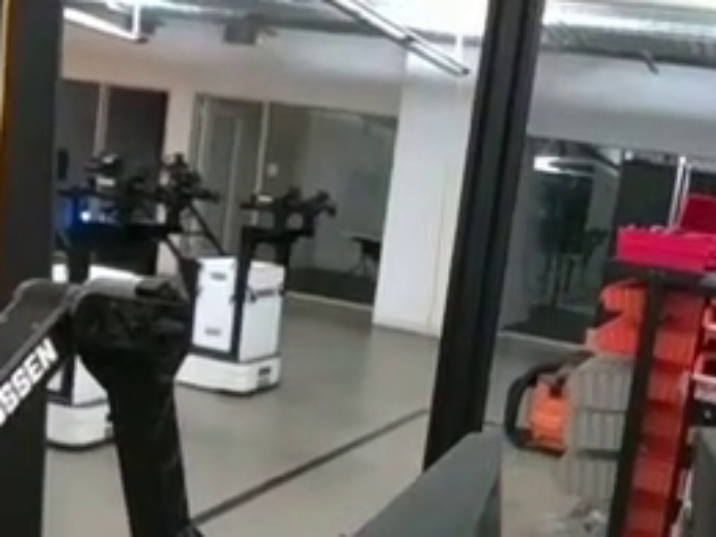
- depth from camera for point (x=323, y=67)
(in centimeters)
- 533 cm
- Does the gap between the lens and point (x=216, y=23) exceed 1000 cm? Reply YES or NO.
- NO
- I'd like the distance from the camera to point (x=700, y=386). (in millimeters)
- 2265 mm
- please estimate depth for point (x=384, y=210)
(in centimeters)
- 535 cm
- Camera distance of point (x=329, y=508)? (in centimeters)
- 353 cm
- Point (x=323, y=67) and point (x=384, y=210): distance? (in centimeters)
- 89 cm
